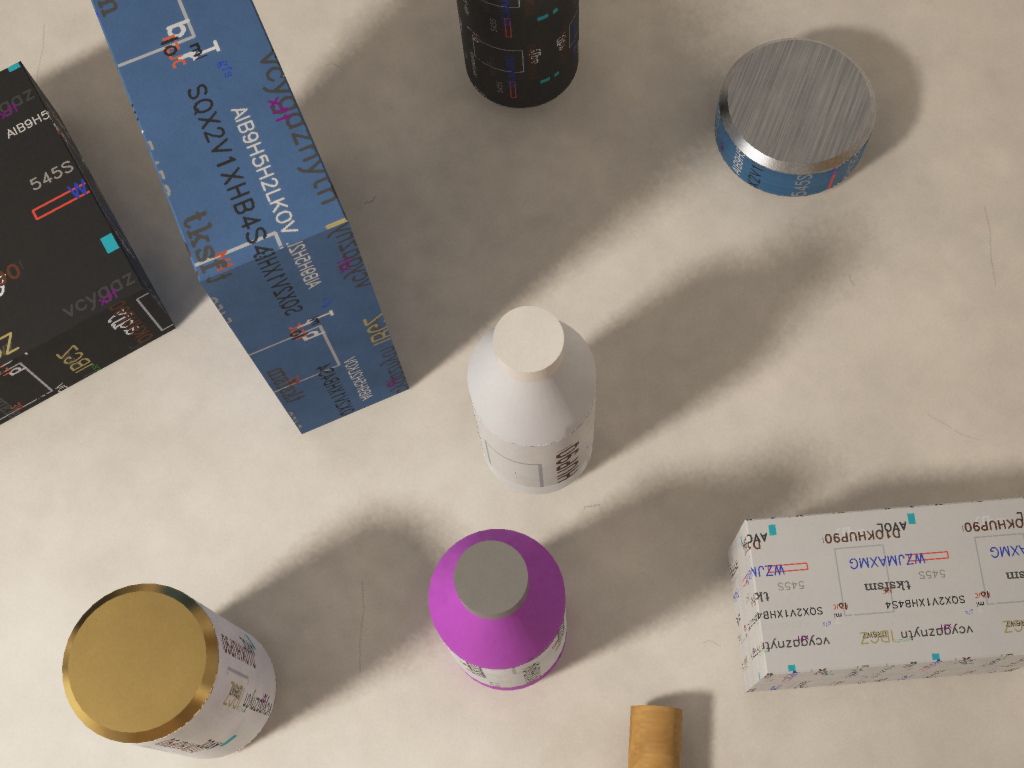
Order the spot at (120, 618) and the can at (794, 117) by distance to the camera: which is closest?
the spot at (120, 618)
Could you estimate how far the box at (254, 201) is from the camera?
20.6 in
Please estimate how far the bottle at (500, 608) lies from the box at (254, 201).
7.4 in
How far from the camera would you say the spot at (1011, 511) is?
23.7 in
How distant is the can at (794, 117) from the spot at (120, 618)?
16.9 in
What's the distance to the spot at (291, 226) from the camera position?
20.4 in
